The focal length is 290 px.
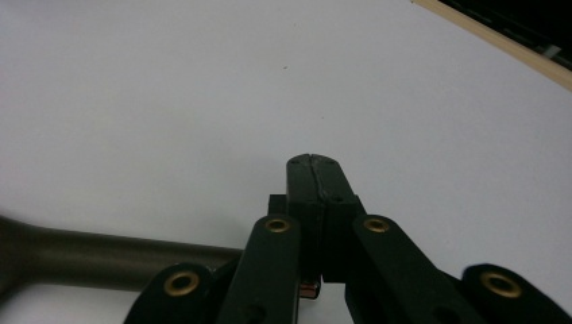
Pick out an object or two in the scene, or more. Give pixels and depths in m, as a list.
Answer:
- handle (101, 261): 0.101 m

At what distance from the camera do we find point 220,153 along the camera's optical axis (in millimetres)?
155

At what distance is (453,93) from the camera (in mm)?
223

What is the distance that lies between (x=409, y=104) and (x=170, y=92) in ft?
0.52

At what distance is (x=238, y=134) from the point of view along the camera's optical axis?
163 mm

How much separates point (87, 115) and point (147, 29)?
0.08 m

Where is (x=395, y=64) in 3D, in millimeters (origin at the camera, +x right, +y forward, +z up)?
(85, 226, 75)

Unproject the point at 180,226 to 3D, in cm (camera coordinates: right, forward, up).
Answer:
(-4.7, 13.1, -2.9)

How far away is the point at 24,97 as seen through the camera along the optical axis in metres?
0.15

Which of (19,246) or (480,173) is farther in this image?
(480,173)

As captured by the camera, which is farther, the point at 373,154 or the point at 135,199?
the point at 373,154

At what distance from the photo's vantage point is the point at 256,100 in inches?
7.02

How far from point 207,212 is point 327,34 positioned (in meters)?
0.17

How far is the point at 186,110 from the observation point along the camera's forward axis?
0.16m

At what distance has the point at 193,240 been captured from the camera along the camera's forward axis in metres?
0.13

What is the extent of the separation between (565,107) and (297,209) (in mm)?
293

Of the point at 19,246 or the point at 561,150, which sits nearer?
the point at 19,246

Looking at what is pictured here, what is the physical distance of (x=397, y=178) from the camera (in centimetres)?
16.9
